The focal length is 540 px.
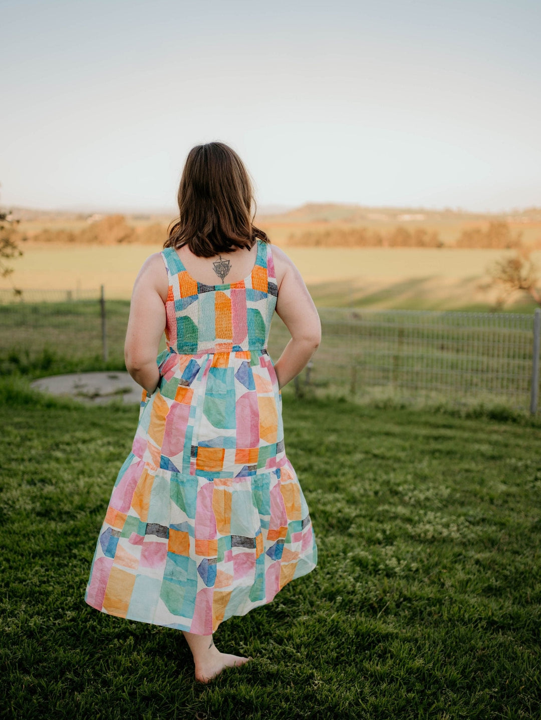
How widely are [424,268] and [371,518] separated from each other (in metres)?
13.0

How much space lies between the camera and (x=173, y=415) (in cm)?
178

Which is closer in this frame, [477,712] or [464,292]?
[477,712]

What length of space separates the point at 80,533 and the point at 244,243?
2.00m

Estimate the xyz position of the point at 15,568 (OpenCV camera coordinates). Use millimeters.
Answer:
(-1212, 990, 2562)

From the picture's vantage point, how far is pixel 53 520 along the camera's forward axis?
3.07 m

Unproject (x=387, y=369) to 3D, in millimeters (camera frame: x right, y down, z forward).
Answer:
(1523, 124, 7023)

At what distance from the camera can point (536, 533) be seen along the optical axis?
10.6 ft

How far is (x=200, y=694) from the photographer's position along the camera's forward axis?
185cm

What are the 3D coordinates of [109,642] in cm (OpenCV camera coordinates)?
(-63, 111, 212)

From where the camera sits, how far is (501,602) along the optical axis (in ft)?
8.05

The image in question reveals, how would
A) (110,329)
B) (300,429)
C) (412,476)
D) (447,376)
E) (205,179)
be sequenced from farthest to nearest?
(110,329) → (447,376) → (300,429) → (412,476) → (205,179)

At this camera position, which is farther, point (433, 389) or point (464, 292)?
point (464, 292)

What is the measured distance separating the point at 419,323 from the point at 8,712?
5.88 metres

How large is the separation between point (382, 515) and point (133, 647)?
1.80m

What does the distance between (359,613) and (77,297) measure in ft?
26.6

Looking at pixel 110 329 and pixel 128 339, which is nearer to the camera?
pixel 128 339

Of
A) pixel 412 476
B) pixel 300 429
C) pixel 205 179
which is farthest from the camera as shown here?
pixel 300 429

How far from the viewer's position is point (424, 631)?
2.25 m

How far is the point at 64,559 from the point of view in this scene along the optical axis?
105 inches

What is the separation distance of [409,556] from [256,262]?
6.26 ft

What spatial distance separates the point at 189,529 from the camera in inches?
69.7

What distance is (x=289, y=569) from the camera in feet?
6.47
